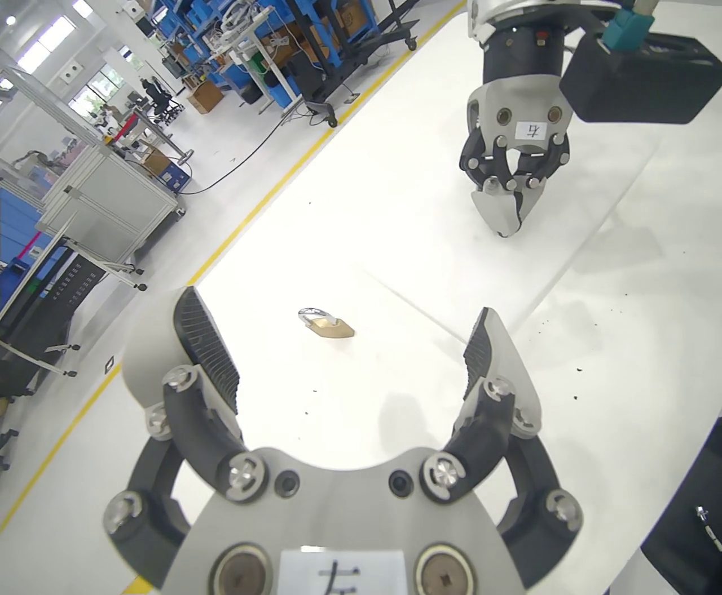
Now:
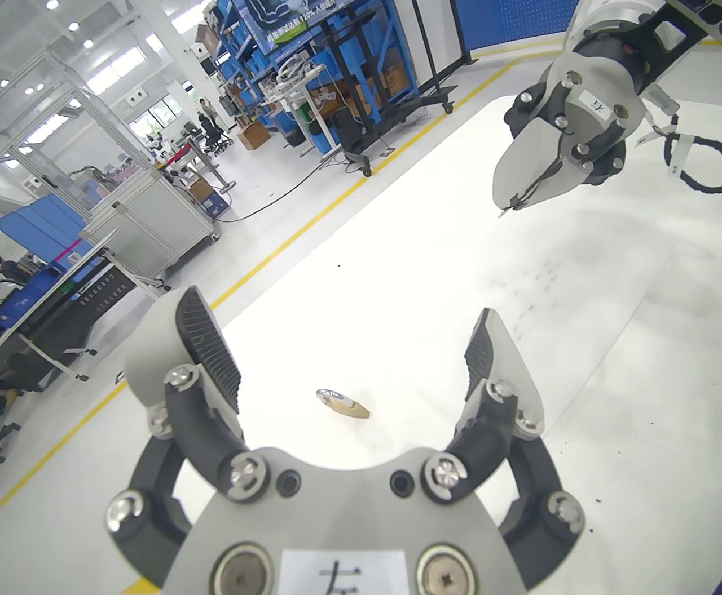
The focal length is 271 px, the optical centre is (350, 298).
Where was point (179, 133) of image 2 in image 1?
[124, 105]
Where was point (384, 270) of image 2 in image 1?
[355, 198]
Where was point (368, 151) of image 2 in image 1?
[331, 99]
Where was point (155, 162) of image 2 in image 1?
[103, 137]
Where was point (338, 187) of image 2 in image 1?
[304, 142]
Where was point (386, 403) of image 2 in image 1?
[369, 319]
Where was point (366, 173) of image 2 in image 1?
[332, 124]
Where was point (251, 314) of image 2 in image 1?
[225, 265]
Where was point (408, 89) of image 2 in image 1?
[367, 27]
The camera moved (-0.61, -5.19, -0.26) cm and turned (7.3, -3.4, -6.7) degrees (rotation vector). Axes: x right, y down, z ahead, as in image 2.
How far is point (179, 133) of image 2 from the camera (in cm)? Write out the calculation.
Match in image 1: (124, 105)
Lens distortion: too large to triangulate
Depth by eye ≈ 568.4 cm
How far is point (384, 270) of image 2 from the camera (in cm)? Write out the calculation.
Match in image 1: (355, 198)
Lens distortion: small
Corrected for the turn = (355, 198) rotated by (-7.3, 3.4, 6.7) degrees = (380, 237)
Shift in y = 237 - 270 = -33 px
Pixels from centre = 237 - 298 = -61 px
Depth = (focal length * move down - pixels from centre * move ahead) / shift = (271 * (-5.19) - (-61) * (-0.26)) / (-33) = (-1406.49 - 15.86) / (-33) = -1422.35 / (-33) = 43.1 cm
